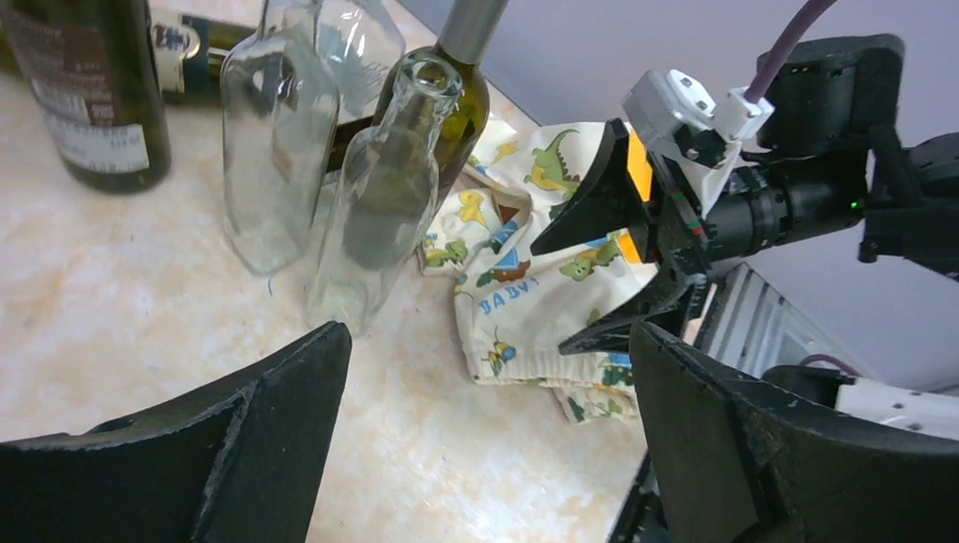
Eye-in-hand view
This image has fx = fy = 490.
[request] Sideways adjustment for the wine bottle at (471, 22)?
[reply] 1.0 centimetres left
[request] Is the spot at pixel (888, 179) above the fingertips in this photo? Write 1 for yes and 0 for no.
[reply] 1
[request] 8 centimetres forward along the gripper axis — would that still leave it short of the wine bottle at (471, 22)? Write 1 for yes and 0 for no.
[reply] 1
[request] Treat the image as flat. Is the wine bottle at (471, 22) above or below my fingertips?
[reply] above
